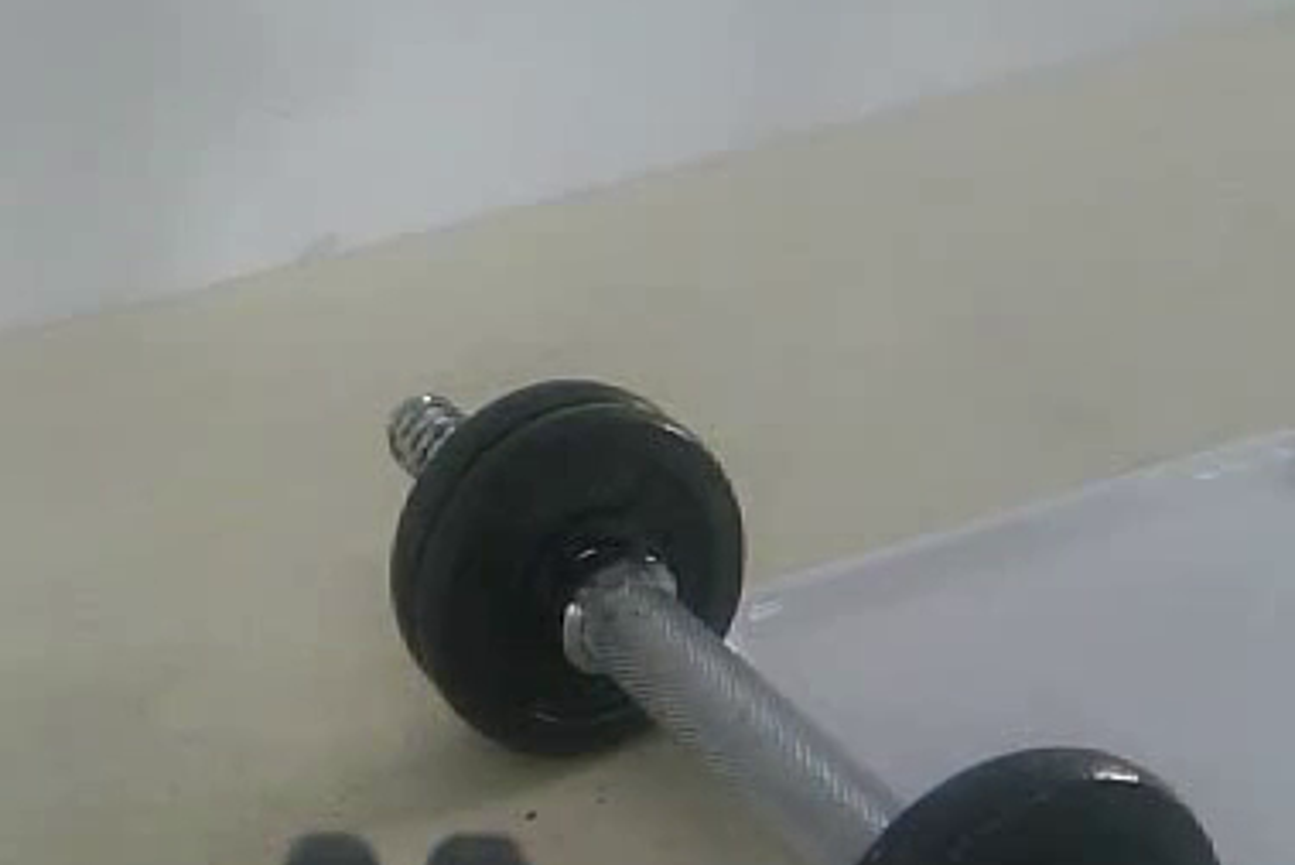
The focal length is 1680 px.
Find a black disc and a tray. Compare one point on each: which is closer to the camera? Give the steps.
Black disc: pixel (568, 473), depth ≈ 40.9 cm
Tray: pixel (1272, 617), depth ≈ 46.3 cm
Comparison: 40.9 < 46.3
Closer: black disc
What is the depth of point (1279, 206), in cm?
70.4
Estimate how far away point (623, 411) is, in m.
0.414
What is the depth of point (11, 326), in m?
0.699
